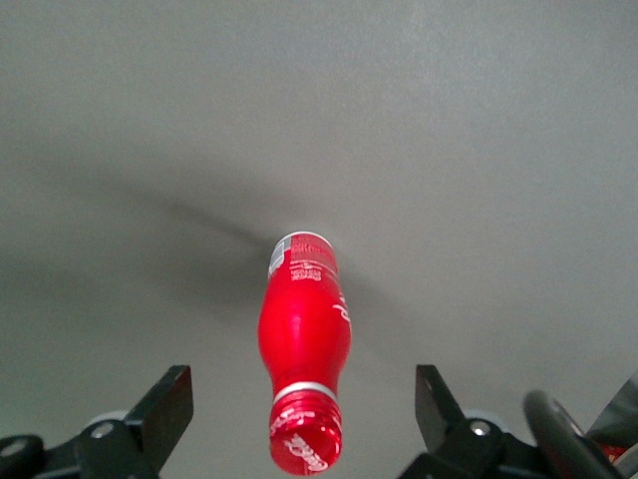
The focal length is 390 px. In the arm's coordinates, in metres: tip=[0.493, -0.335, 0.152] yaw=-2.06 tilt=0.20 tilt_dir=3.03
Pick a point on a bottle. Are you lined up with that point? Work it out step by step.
Bottle: at (304, 319)
Spot straight below the gripper: (299, 372)
Offset right in the picture ≈ 0.003 m
Offset up in the picture ≈ 0.007 m
Picture right, in the arm's axes = (cos(yaw), sin(yaw)) = (cos(-2.06), sin(-2.06)) = (-0.470, -0.883)
Picture up, in the arm's axes = (-sin(yaw), cos(yaw)) = (0.883, -0.470)
Move = offset right * picture right + offset up * picture up = 0.003 * (-0.470, -0.883) + 0.007 * (0.883, -0.470) = (0.005, -0.006) m
Target = tip + move = (0.493, -0.335) + (0.005, -0.006) = (0.498, -0.341) m
Distance to move = sqrt(0.005^2 + (-0.006)^2) = 0.008 m
Lined up (within 0.02 m)? 0.008 < 0.02, so yes
